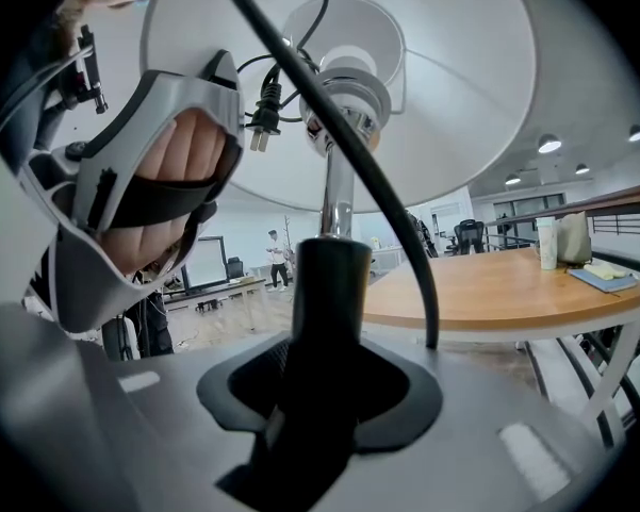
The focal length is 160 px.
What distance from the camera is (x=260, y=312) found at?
273.1 centimetres

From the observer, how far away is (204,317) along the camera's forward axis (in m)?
2.62

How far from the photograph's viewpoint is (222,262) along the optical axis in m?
1.33

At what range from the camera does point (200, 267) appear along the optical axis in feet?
3.89

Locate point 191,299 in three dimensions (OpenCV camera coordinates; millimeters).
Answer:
(-1015, 348, 1054)

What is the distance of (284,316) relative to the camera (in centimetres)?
243.6

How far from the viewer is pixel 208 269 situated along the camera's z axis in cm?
123.0

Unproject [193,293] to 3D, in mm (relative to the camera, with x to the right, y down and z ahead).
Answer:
(-1053, 314, 1125)

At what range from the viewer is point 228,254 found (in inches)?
168.09

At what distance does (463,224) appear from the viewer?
2.21m

